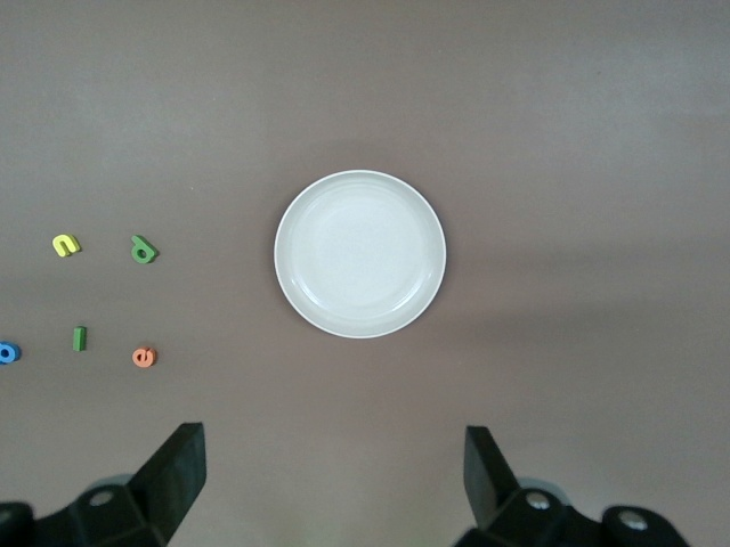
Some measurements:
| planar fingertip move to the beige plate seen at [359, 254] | 0.2 inches to the right, 1.6 inches up. |
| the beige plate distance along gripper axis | 14.7 inches. |
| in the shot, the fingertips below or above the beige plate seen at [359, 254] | Below. |
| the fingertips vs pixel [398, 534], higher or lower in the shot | Higher. |
